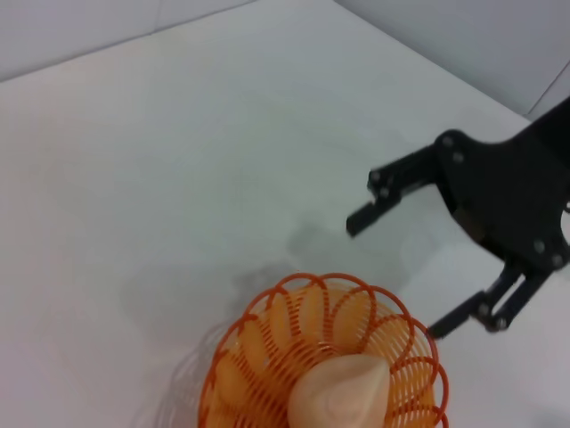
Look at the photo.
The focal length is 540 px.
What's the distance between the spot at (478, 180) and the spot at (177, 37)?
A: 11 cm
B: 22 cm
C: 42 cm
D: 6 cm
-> C
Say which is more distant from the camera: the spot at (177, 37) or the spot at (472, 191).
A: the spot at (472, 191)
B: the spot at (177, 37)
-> B
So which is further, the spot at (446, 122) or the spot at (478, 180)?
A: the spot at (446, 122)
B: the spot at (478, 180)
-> A
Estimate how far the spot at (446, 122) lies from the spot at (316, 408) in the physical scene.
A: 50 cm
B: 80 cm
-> A
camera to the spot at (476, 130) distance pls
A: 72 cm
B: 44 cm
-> A
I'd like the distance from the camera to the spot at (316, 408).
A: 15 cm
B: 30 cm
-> B
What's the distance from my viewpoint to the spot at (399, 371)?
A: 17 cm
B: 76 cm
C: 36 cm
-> C
